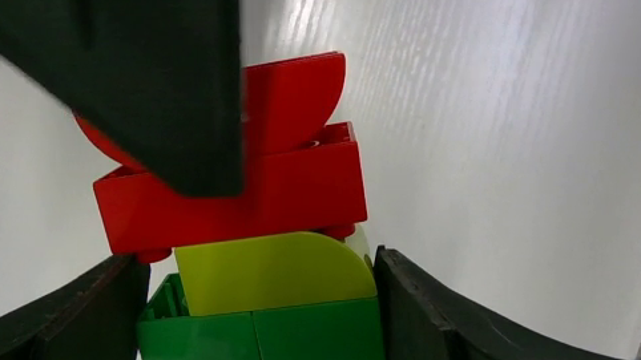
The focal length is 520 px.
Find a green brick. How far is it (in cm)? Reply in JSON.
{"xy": [327, 336], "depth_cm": 12.6}
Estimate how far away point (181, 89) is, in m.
0.080
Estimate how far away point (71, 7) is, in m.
0.070
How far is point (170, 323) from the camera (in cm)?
12.8
